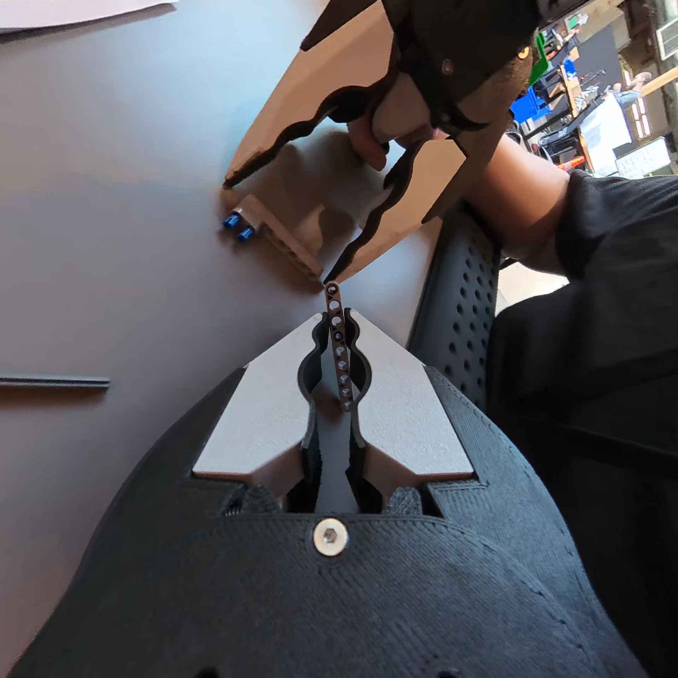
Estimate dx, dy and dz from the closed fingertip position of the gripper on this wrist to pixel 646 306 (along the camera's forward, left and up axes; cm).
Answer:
(4.9, -21.9, 0.9)

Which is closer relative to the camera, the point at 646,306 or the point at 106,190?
the point at 106,190

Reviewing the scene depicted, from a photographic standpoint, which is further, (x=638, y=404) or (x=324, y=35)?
(x=638, y=404)

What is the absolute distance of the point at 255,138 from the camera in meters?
0.131

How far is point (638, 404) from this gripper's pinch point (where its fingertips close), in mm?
201

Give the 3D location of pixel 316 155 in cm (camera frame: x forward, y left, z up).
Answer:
(19.4, 1.5, 12.5)

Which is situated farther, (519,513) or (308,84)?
(308,84)

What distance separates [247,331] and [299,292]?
0.040m

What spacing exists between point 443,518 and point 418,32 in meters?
0.189

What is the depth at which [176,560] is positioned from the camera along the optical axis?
0.047m

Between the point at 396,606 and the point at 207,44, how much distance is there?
0.241 meters

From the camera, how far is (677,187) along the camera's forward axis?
253 millimetres

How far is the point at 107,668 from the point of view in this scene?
0.124 feet

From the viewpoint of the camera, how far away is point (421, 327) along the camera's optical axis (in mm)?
221

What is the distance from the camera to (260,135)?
131mm

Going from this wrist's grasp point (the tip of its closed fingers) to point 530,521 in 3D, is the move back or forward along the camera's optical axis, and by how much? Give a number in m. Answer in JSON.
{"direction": "back", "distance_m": 0.097}

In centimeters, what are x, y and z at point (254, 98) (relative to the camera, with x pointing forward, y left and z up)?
(16.8, 5.0, 14.2)

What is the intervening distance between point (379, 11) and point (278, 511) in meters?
0.193

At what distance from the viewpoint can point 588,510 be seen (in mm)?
180

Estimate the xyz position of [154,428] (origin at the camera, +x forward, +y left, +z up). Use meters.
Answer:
(0.103, 0.067, -0.032)

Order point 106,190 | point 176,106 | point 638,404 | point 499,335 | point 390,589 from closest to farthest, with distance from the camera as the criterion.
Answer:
1. point 390,589
2. point 106,190
3. point 176,106
4. point 638,404
5. point 499,335

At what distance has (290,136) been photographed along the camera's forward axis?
14.2 cm

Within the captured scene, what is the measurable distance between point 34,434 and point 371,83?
0.188m

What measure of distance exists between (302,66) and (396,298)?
144 mm

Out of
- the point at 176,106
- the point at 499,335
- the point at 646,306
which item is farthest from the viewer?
the point at 499,335

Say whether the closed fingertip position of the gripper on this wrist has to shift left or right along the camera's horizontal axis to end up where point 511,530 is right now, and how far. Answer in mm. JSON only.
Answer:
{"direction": "right", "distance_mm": 34}

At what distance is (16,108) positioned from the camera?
0.096m
